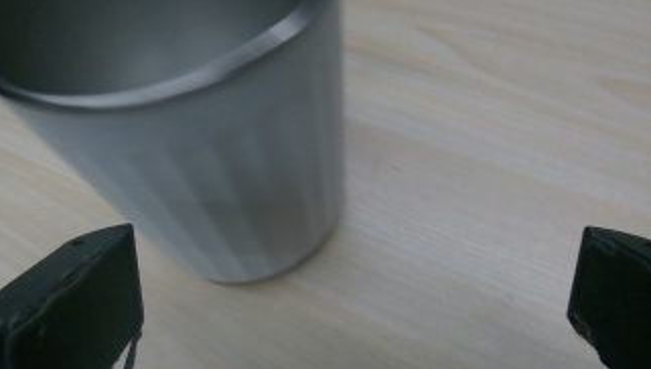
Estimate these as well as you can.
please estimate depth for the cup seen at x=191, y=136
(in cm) About 9.2 centimetres
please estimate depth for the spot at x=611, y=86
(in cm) About 20.3 centimetres
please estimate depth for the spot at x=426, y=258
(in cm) About 16.5 centimetres
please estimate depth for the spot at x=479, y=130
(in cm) About 19.6 centimetres
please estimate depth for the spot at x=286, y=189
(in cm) About 12.1 centimetres
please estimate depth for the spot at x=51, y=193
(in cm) About 19.3 centimetres
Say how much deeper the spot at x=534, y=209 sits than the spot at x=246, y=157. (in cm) About 7.0 centimetres
